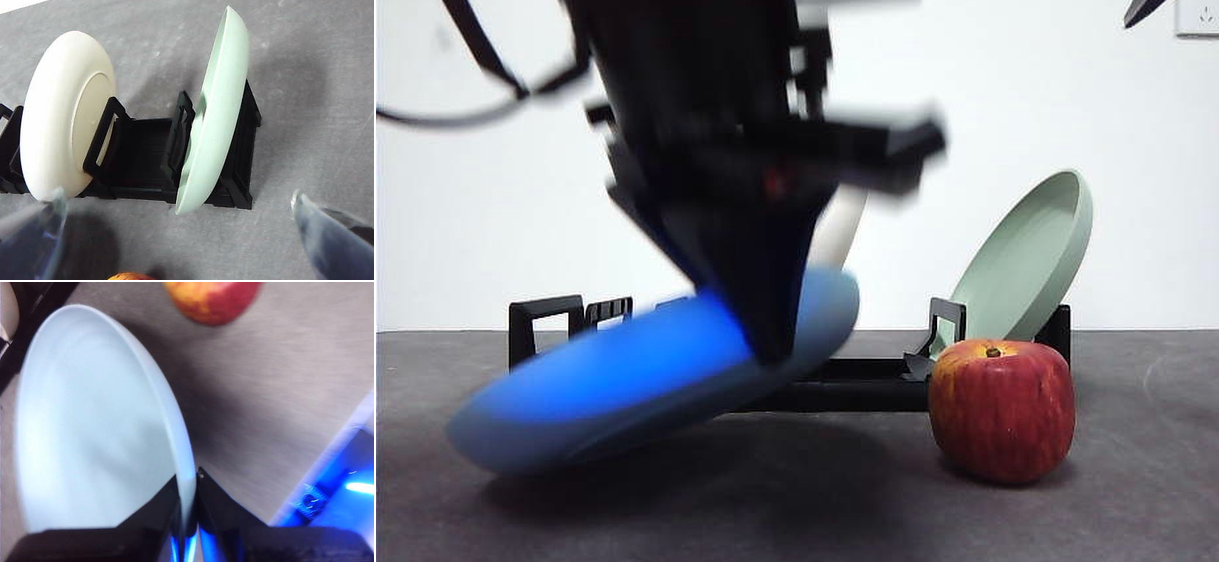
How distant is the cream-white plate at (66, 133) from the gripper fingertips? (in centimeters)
about 21.8 centimeters
